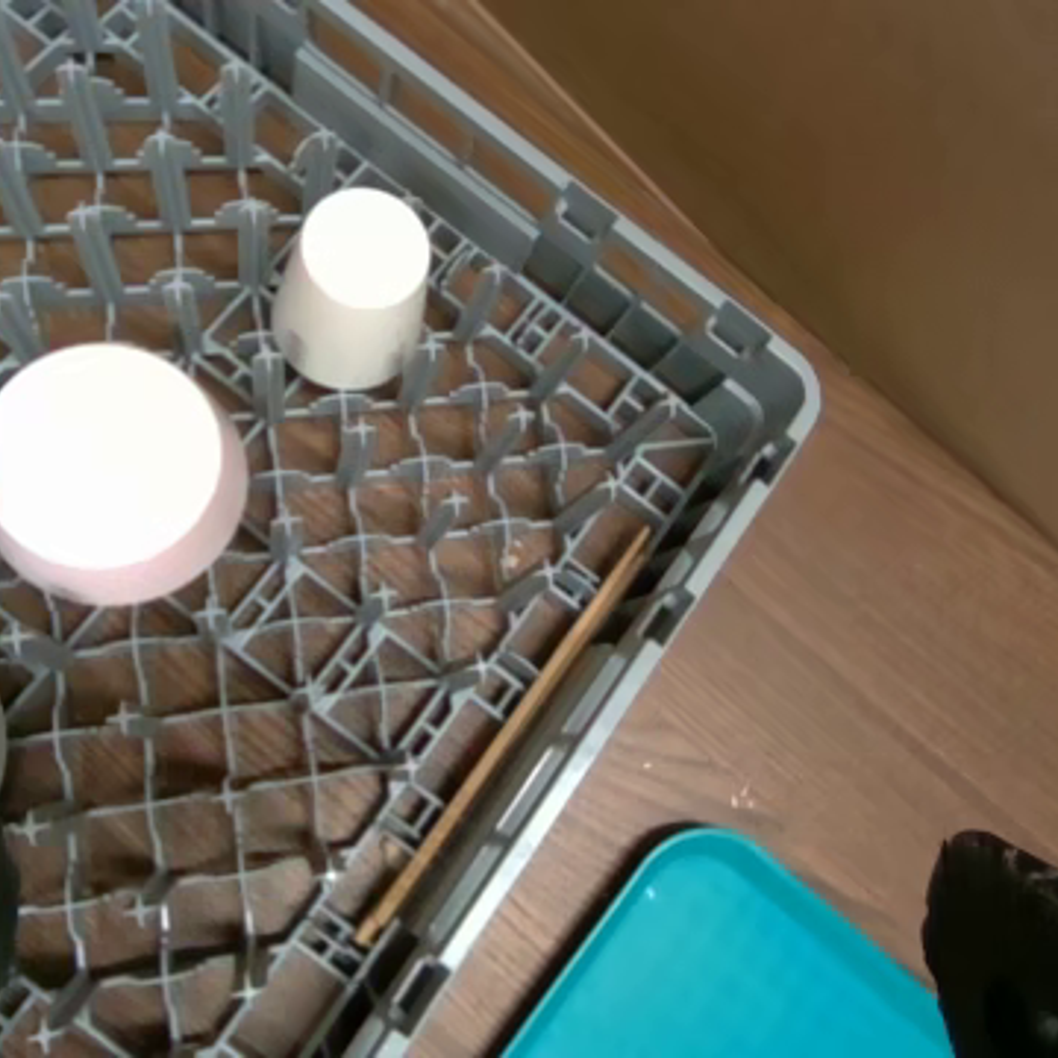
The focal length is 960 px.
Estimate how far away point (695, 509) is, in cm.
50.8
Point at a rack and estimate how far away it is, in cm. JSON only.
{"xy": [712, 351], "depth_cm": 49.5}
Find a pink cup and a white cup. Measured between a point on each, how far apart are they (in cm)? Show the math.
Pink cup: at (110, 468), depth ≈ 39.9 cm
White cup: at (351, 286), depth ≈ 41.7 cm
Difference across the image ≈ 12.7 cm
Depth difference = 41.7 − 39.9 = 1.8 cm
Total distance = √(difference across the image² + depth difference²) = √(12.7² + 1.8²) = 12.8 cm
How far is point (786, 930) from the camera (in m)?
0.508
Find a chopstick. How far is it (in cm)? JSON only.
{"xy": [504, 733], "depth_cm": 48.0}
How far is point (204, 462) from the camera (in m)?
0.408
